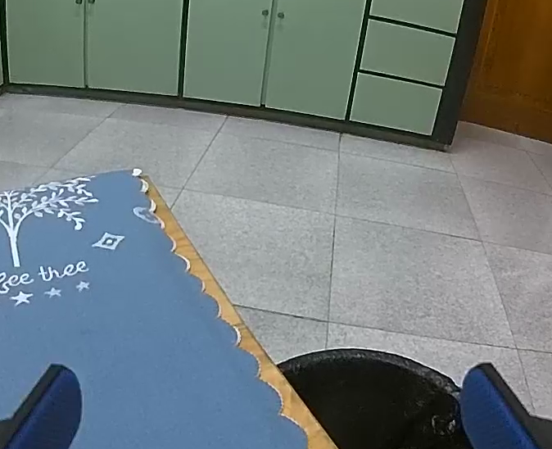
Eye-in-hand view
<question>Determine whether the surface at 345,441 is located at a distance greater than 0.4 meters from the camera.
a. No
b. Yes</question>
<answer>b</answer>
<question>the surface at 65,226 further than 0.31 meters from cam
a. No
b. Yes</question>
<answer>b</answer>
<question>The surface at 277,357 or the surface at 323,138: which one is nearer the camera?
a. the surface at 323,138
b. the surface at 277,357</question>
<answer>b</answer>
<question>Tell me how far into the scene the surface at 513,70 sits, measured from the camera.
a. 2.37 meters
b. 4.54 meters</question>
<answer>a</answer>
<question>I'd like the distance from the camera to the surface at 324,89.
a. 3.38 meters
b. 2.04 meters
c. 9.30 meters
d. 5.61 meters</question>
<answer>b</answer>
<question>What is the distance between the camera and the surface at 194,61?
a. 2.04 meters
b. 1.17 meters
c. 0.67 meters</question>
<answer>a</answer>
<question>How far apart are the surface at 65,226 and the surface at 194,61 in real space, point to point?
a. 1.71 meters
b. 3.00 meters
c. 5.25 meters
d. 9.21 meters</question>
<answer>a</answer>
